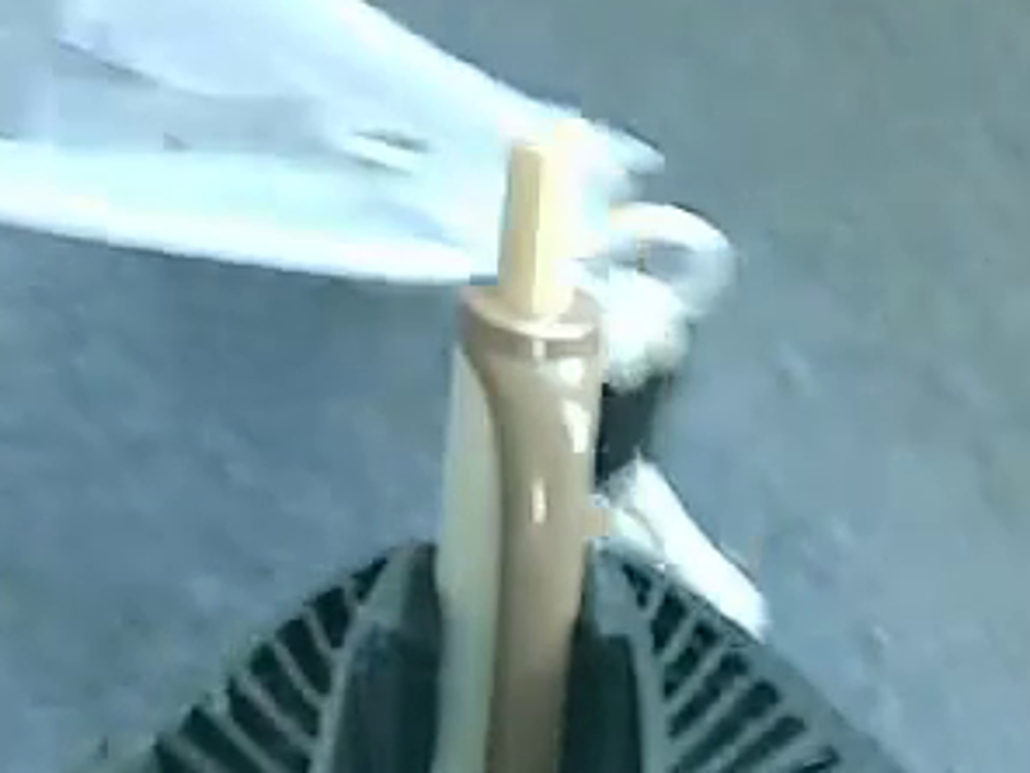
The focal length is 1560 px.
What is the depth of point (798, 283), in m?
0.358
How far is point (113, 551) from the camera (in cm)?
31.9
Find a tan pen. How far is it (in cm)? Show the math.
Pixel: (523, 370)
Endpoints: (444, 621), (573, 632)
Size in pixels = √((573 − 444)² + (632 − 621)²) = 129 px
Actual size ≈ 1.0 cm
Distance = focal length × actual size ÷ size in pixels = 1560 × 1.0 ÷ 129 = 12.1 cm
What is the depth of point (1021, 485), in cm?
34.1
